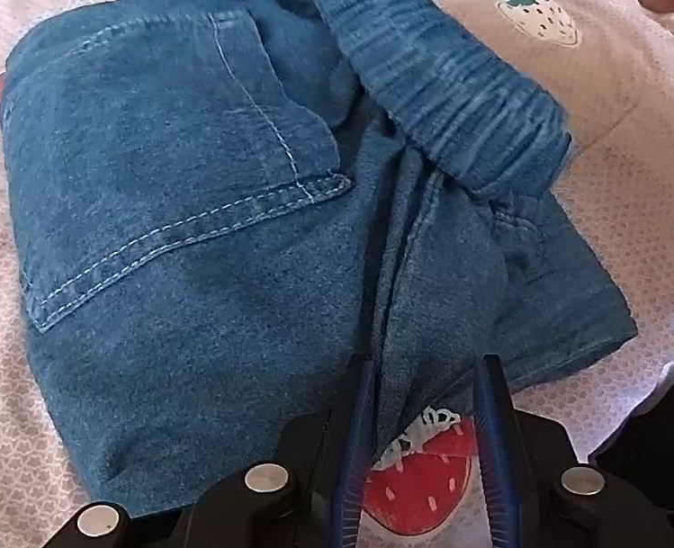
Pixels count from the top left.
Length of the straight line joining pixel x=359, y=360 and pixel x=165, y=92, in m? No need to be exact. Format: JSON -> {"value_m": 0.10}
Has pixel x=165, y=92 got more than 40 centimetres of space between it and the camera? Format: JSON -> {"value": false}
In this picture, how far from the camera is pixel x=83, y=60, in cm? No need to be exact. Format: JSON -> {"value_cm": 16}
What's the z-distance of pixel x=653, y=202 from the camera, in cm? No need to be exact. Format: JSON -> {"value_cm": 22}
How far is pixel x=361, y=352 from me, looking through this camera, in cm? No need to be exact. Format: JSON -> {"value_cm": 13}
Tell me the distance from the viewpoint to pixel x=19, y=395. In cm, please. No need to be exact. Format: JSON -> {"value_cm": 14}
